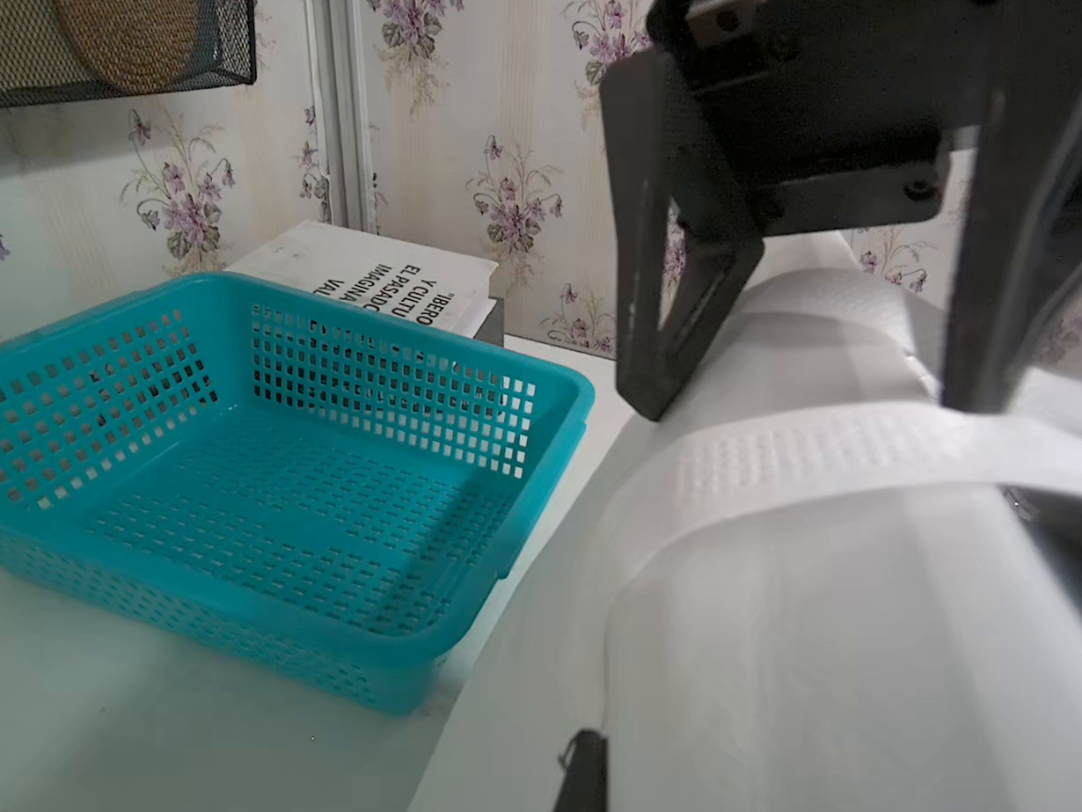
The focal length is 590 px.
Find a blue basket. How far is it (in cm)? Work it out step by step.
Pixel: (250, 462)
Edge pixels: (128, 615), (253, 279)
Size in the image = sqrt((253 - 128)^2 + (615 - 279)^2) = 358 px
True size: about 26.1 cm
Distance = focal length * true size / size in the image = 590 * 26.1 / 358 = 43.0 cm
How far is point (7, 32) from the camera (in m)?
0.310
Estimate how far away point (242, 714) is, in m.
0.322
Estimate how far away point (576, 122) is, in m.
0.689
